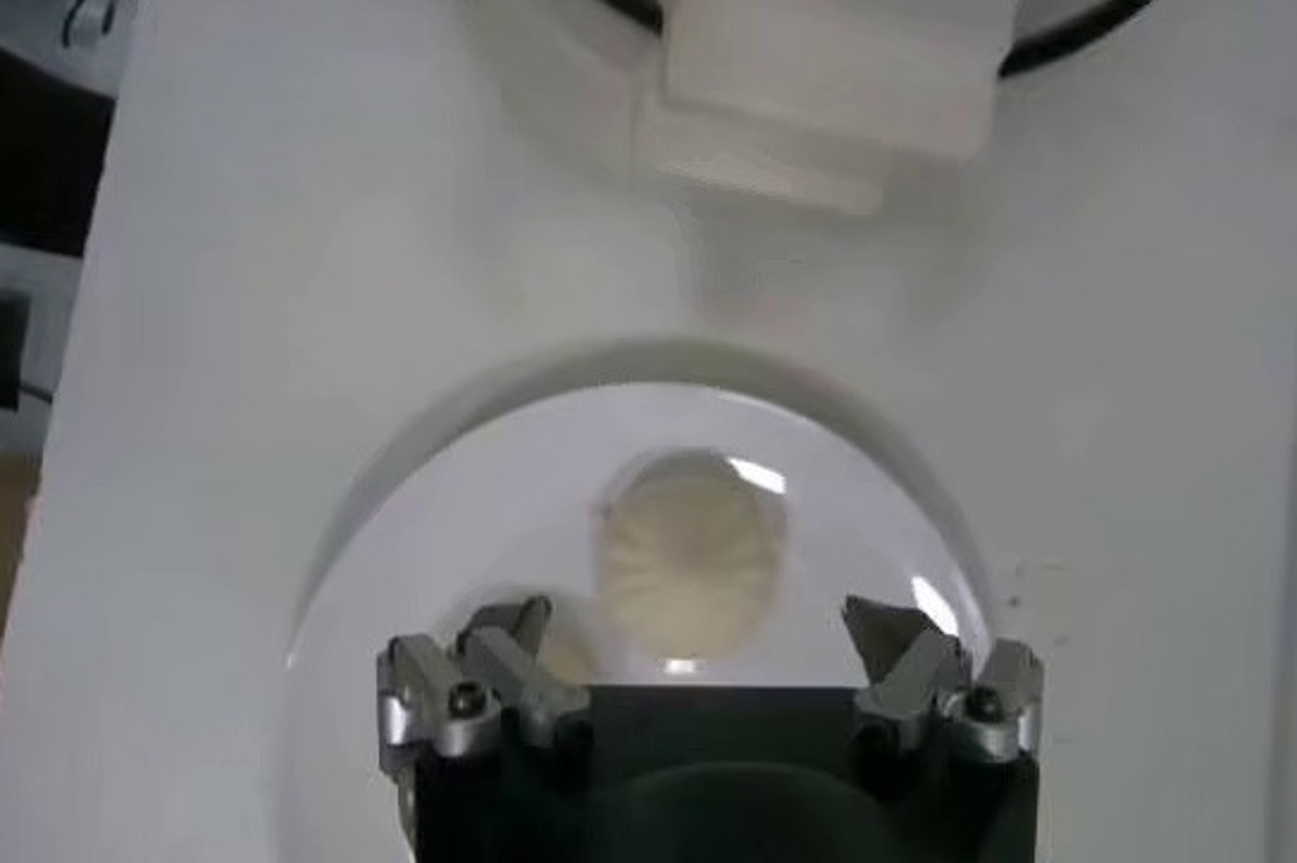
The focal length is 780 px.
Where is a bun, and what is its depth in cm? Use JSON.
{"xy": [697, 556], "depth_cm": 33.5}
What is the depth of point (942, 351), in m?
0.36
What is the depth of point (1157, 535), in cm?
36.6
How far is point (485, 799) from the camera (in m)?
0.13
